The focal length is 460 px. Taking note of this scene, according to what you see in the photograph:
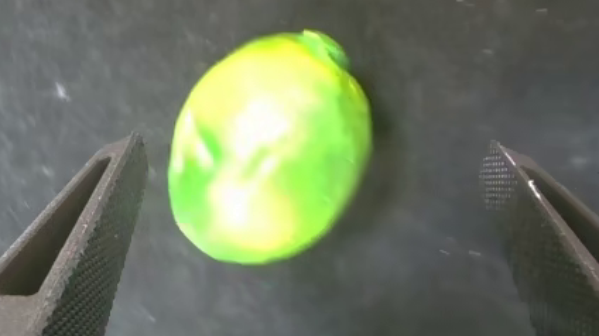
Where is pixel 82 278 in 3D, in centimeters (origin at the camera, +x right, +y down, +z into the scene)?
(-4.2, 2.2, 8.7)

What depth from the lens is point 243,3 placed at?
17.5cm

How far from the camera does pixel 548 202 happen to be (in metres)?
0.105

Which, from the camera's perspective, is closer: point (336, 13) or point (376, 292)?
point (336, 13)

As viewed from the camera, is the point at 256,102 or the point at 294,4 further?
the point at 294,4

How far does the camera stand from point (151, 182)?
0.196 meters

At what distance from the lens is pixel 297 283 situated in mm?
203

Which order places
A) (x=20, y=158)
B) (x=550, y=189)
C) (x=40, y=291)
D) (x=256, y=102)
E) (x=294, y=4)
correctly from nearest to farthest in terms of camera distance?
1. (x=40, y=291)
2. (x=550, y=189)
3. (x=256, y=102)
4. (x=294, y=4)
5. (x=20, y=158)

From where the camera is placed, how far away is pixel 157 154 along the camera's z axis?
192mm

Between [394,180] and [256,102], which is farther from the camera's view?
[394,180]

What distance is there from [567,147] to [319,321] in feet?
0.409

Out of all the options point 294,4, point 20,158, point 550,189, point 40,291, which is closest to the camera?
point 40,291

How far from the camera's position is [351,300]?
204 mm

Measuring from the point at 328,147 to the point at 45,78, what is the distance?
0.130 m

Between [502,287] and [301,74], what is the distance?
0.135 m

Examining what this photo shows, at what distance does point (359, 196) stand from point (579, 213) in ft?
0.325

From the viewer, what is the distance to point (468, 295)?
20.0 cm

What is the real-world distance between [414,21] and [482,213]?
0.268ft

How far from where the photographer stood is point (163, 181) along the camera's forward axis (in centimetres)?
19.5

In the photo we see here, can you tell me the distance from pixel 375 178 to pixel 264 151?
0.075 meters

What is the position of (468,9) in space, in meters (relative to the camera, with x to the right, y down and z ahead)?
(0.061, -0.058, 0.171)

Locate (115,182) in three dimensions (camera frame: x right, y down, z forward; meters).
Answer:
(-0.044, 0.004, 0.106)

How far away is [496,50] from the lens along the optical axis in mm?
174
